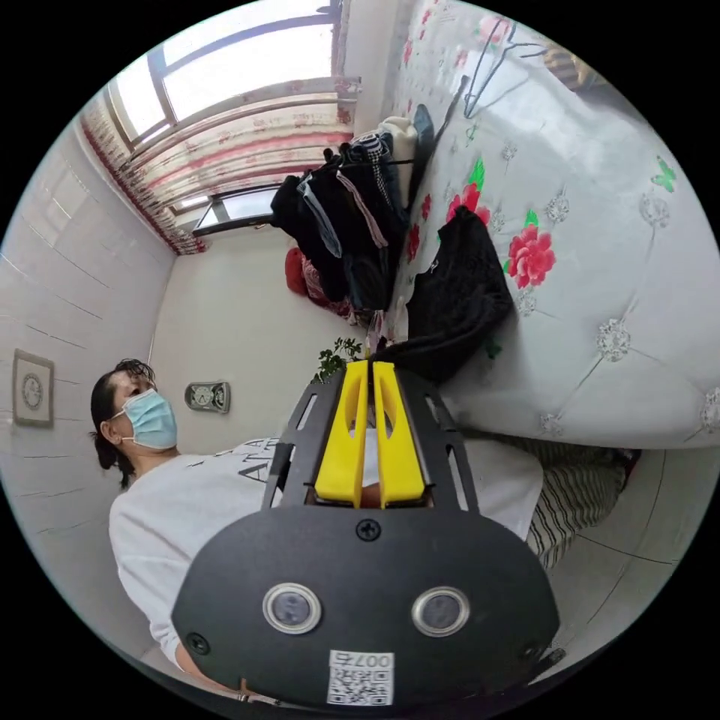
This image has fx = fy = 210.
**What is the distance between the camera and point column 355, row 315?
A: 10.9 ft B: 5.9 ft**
B

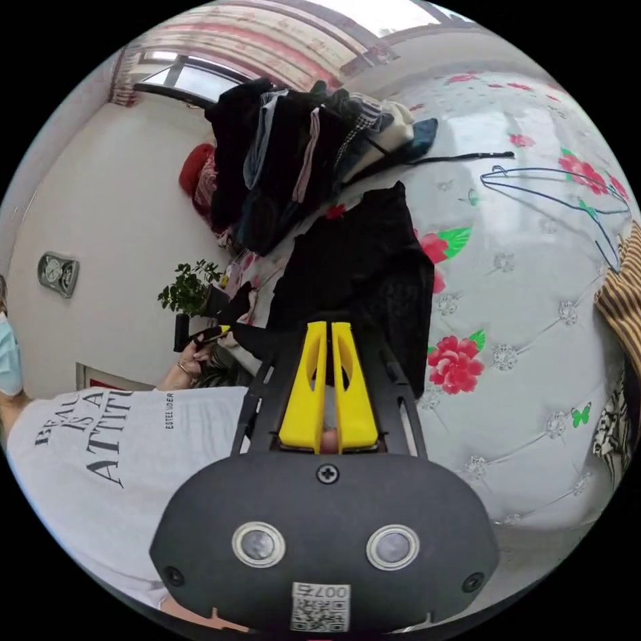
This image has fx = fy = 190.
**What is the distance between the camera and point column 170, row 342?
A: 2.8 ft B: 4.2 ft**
B

